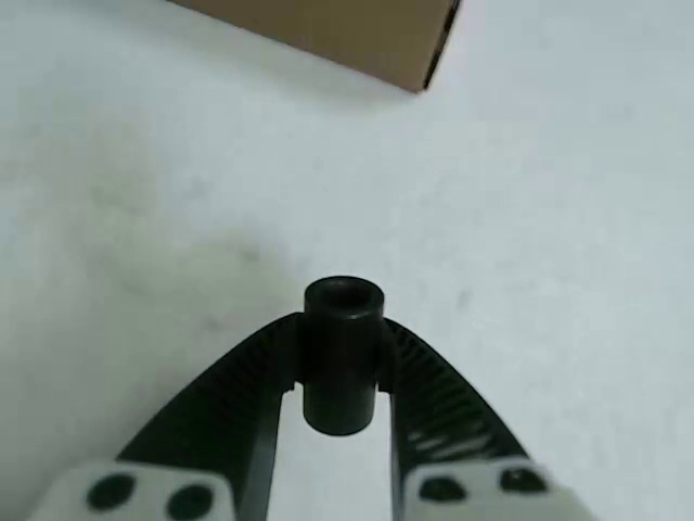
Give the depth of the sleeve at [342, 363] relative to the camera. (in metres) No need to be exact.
About 0.12 m.
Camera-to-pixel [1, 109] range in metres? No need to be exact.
About 0.19 m.
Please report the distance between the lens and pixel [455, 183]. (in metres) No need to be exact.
About 0.21 m.
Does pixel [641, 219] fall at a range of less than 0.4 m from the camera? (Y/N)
Y.
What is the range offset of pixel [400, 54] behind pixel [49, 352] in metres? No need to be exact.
About 0.04 m.
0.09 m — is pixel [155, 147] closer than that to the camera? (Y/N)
N.
